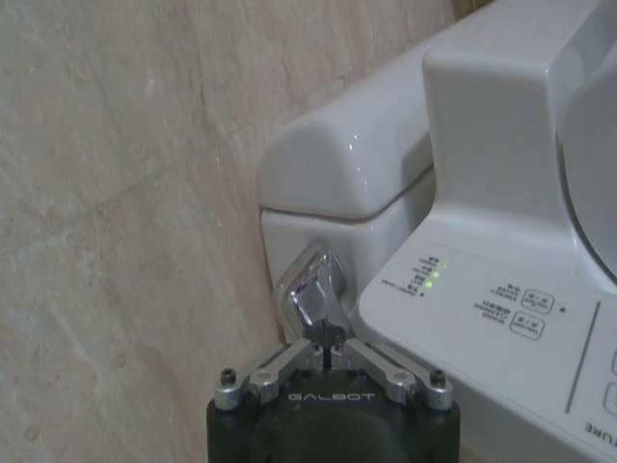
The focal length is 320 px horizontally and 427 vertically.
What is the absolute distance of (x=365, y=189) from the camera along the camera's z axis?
0.267 m

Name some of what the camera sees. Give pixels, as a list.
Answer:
- white control panel [500, 318]
- chrome flush lever [313, 289]
- white cistern [338, 169]

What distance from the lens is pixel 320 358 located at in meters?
0.157

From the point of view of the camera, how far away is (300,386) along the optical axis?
130 millimetres

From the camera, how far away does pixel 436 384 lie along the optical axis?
0.394 feet

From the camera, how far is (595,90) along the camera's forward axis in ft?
0.489

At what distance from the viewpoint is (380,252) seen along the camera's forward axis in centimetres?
26.9

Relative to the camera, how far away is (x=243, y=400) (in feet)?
0.401
